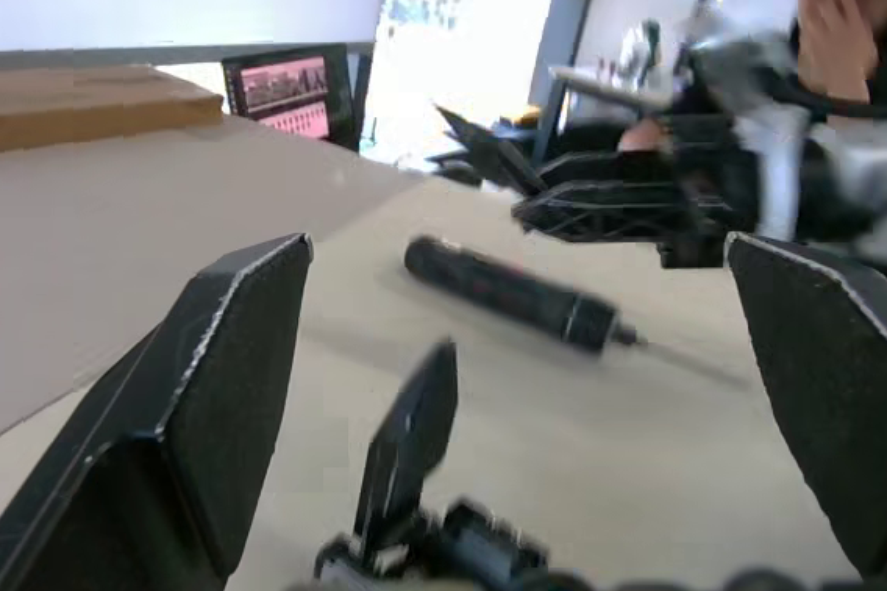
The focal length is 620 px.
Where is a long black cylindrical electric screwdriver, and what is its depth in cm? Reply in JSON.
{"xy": [512, 293], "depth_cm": 44.8}
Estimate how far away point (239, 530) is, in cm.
7.2
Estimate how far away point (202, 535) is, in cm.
6.5
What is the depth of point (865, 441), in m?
0.07
